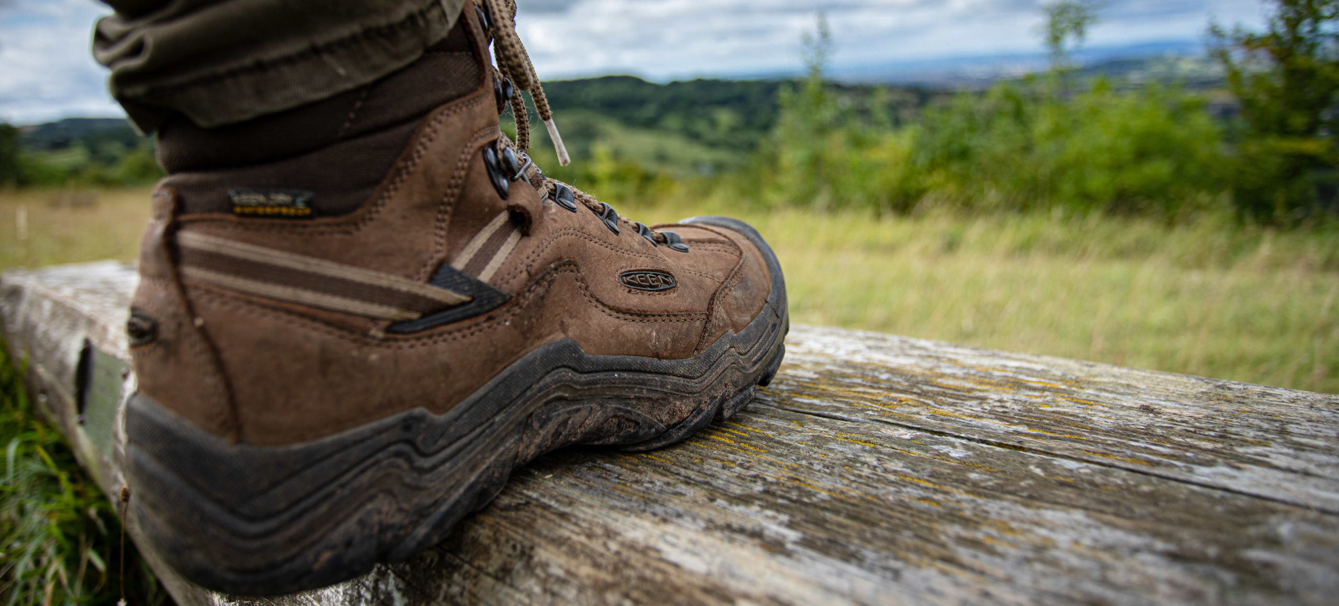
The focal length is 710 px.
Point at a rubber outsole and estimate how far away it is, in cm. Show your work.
Pixel: (421, 459)
Edges: (147, 534), (780, 351)
Size in pixels = √((780 - 147)² + (534 - 351)²) = 659 px
Actual size ≈ 27.0 cm
Distance from the camera = focal length × actual size / size in pixels = 710 × 27.0 / 659 = 29.1 cm
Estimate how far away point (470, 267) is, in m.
0.33
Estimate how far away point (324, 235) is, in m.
0.28
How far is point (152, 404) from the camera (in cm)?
27.5
